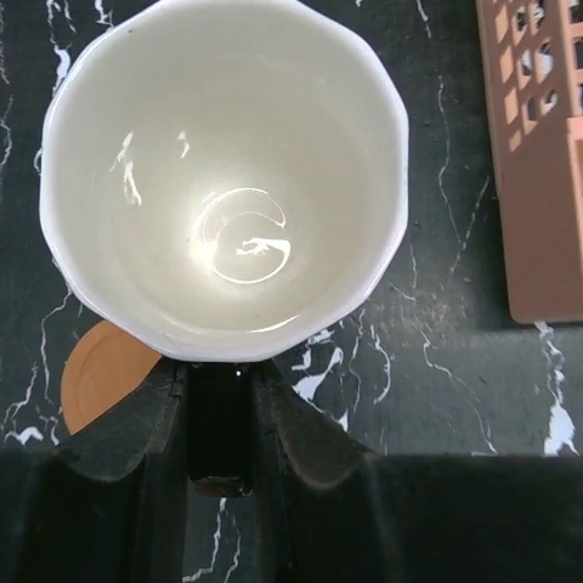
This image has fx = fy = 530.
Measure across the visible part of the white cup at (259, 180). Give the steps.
Actual size: about 7.6 cm
Opposite edges: (41, 180), (406, 180)
Size in the image = 406 - 41 = 365 px
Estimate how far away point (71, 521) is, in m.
0.031
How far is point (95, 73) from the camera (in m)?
0.111
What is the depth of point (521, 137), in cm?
23.1
